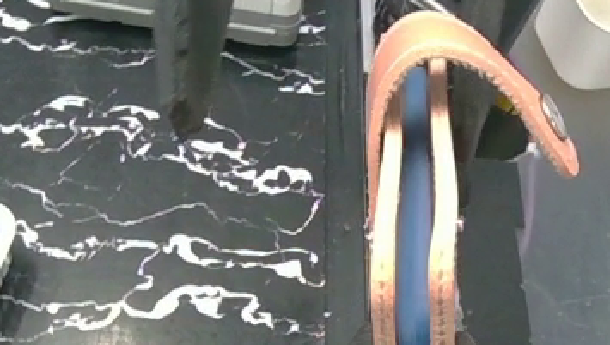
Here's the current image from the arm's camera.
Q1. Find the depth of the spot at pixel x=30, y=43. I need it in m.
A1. 0.632 m.

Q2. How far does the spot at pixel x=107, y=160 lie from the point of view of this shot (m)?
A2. 0.576 m.

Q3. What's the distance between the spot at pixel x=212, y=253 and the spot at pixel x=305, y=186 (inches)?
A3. 3.5 in.

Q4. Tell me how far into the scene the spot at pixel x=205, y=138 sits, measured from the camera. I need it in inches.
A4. 23.5 in.

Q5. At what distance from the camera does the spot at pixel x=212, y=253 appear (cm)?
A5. 54.0 cm.

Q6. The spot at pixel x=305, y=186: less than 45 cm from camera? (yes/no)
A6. No.

